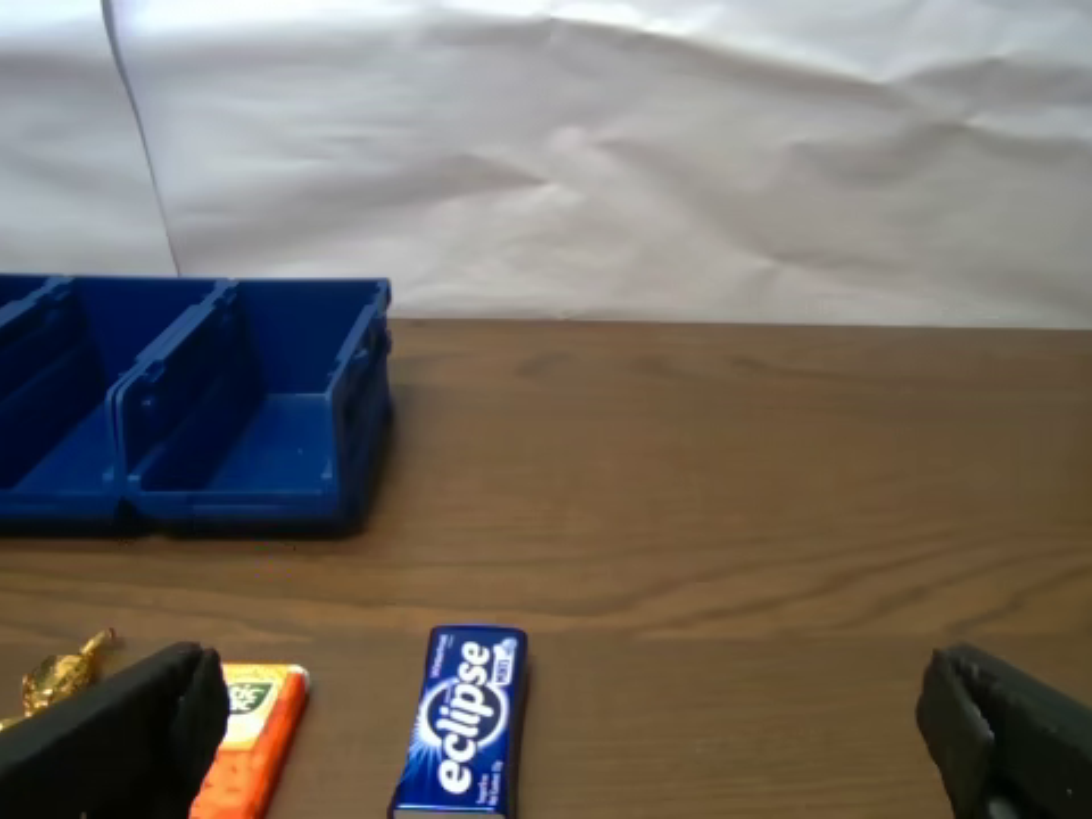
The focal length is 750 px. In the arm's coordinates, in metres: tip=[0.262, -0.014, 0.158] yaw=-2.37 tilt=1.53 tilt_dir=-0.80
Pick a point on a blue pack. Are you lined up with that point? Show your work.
Blue pack: at (458, 781)
Going straight down, the gripper lands: below the image
Offset right in the image ~ -0.039 m
Offset up in the image ~ 0.077 m
Image right, in the arm's axes = (cos(yaw), sin(yaw)) = (cos(-2.37), sin(-2.37)) = (-0.717, -0.697)
Image up, in the arm's axes = (-sin(yaw), cos(yaw)) = (0.697, -0.717)
Move = offset right * image right + offset up * image up = -0.039 * (-0.717, -0.697) + 0.077 * (0.697, -0.717) = (0.082, -0.028) m
New position = tip + move = (0.262, -0.014) + (0.082, -0.028) = (0.344, -0.042) m
Length of the move = sqrt(0.082**2 + (-0.028)**2) = 0.087 m
Lined up (within 0.02 m)? 0.087 >= 0.02, so no
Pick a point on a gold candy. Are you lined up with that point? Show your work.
Gold candy: at (69, 672)
Going straight down, the gripper lands: below the image
Offset right in the image ~ -0.197 m
Offset up in the image ~ 0.122 m
Image right, in the arm's axes = (cos(yaw), sin(yaw)) = (cos(-2.37), sin(-2.37)) = (-0.717, -0.697)
Image up, in the arm's axes = (-sin(yaw), cos(yaw)) = (0.697, -0.717)
Move = offset right * image right + offset up * image up = -0.197 * (-0.717, -0.697) + 0.122 * (0.697, -0.717) = (0.226, 0.050) m
New position = tip + move = (0.262, -0.014) + (0.226, 0.050) = (0.488, 0.036) m
Length of the move = sqrt(0.226**2 + 0.050**2) = 0.231 m
Lined up (within 0.02 m)? 0.231 >= 0.02, so no
